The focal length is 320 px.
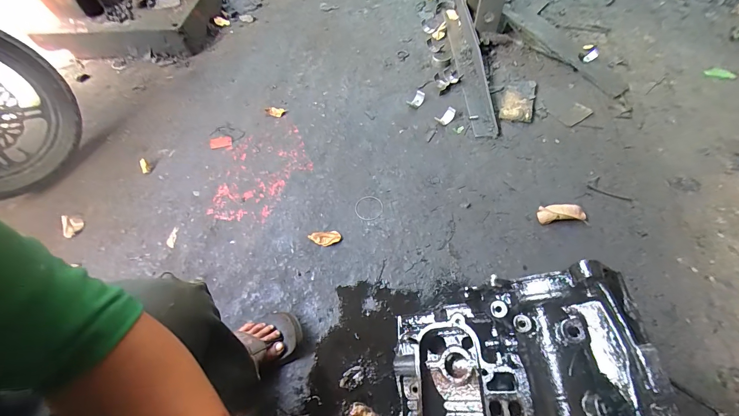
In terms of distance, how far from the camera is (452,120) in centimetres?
105.9

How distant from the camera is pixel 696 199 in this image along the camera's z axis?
0.871 metres

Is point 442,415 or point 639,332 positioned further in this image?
point 442,415

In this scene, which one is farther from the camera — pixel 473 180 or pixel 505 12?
pixel 505 12

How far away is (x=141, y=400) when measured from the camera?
0.218m

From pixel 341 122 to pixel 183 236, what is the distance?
0.608 meters

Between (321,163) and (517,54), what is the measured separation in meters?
0.851

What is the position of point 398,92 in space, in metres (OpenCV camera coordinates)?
(0.104, -0.410, 1.148)

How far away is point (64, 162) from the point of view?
3.644 ft

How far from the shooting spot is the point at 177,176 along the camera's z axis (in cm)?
104.8

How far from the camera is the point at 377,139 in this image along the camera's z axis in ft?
3.428

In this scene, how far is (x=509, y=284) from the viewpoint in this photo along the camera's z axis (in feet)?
1.311

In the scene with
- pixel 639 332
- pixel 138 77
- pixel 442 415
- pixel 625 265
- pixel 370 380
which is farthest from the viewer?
pixel 138 77

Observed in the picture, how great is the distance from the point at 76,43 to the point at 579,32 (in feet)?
7.286

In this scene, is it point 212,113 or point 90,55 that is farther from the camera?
point 90,55

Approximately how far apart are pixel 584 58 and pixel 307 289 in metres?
1.203

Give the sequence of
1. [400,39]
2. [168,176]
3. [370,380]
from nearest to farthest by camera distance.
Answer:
[370,380]
[168,176]
[400,39]

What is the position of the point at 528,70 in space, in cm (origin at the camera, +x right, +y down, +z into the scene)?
(57.5, -49.9, 116.6)

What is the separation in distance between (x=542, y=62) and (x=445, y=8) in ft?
1.530

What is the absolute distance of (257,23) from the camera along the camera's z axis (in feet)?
5.322

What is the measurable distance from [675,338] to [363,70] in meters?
1.195

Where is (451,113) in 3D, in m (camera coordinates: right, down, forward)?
(0.272, -0.314, 1.068)

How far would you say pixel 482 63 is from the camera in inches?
45.97
